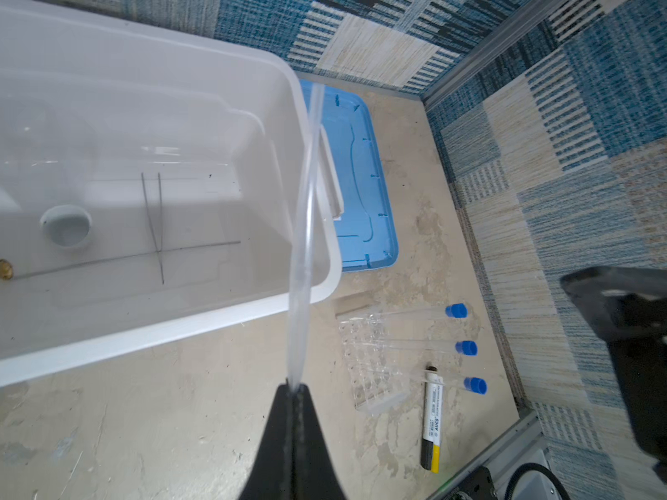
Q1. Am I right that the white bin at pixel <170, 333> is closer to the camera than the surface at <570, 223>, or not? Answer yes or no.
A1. yes

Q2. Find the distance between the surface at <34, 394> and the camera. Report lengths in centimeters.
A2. 23.9cm

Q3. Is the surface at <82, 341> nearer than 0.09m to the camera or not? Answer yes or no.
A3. no

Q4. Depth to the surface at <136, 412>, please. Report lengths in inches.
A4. 11.1in

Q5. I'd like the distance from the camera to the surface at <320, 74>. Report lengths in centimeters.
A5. 58.7cm

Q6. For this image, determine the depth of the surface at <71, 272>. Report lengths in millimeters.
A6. 269mm

